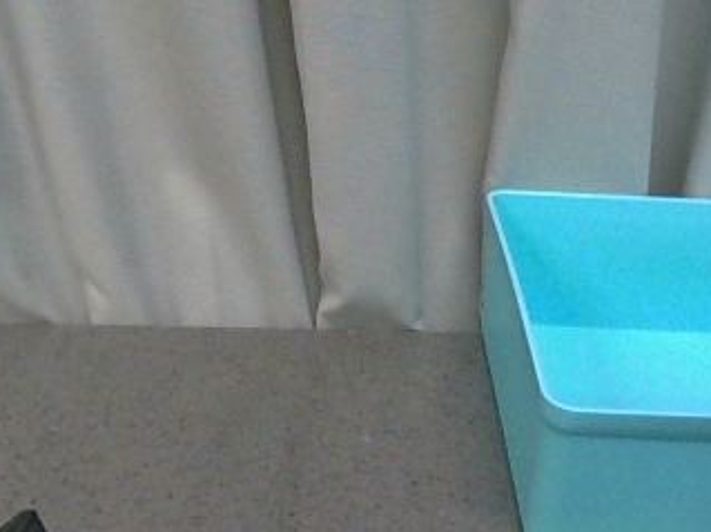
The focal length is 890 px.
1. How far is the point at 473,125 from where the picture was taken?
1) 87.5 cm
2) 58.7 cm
2)
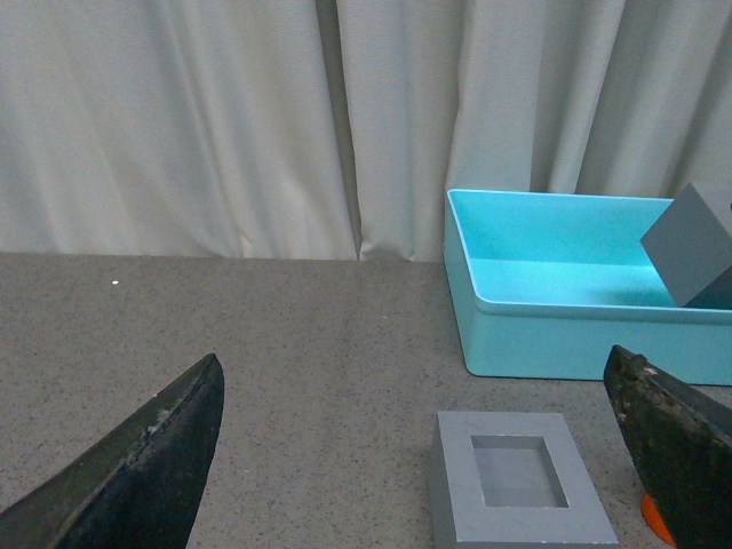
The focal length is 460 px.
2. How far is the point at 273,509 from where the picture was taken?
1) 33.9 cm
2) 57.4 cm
1)
